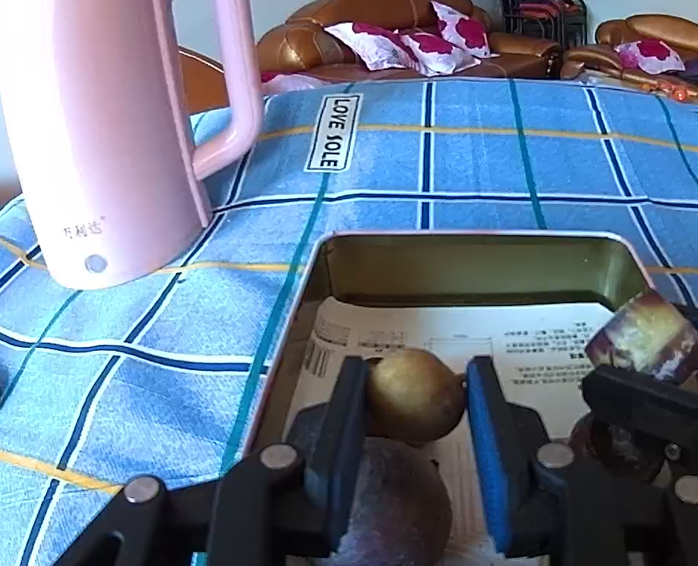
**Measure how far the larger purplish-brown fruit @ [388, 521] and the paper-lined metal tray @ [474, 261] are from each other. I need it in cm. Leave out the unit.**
13.9

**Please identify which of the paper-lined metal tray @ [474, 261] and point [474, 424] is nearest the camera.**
point [474, 424]

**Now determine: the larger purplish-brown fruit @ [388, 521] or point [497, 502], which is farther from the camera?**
larger purplish-brown fruit @ [388, 521]

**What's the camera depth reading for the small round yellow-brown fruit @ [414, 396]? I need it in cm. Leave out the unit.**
10.6

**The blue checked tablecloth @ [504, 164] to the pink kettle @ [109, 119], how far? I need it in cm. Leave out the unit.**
28.1

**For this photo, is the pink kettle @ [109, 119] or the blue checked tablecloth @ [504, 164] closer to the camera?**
pink kettle

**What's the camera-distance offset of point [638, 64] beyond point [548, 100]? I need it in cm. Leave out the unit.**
209.9

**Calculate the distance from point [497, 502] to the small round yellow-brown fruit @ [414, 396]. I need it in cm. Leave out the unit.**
3.8

